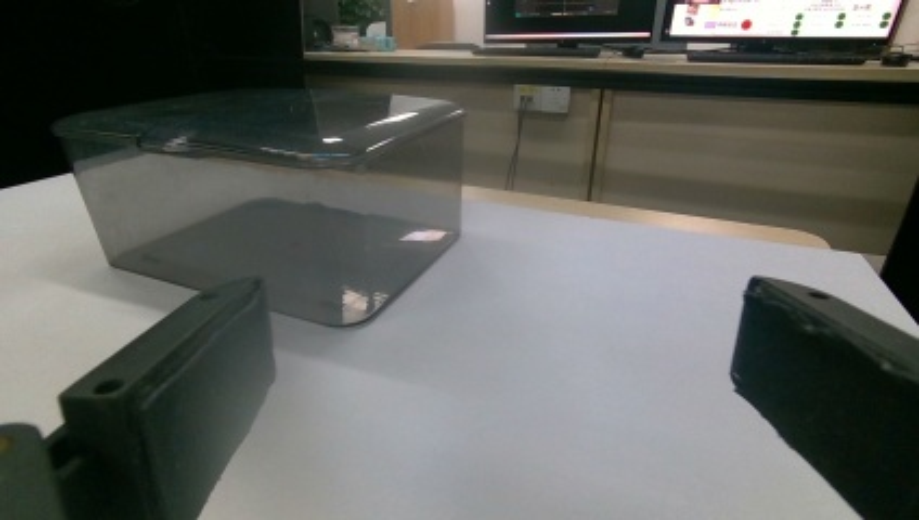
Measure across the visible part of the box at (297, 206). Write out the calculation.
Real size ≈ 25.6 cm
Edge pixels: (85, 201), (460, 211)
Size in the image = sqrt((460 - 85)^2 + (211 - 201)^2) = 375 px
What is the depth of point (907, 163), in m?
1.189
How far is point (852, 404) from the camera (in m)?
0.065
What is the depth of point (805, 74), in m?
0.937
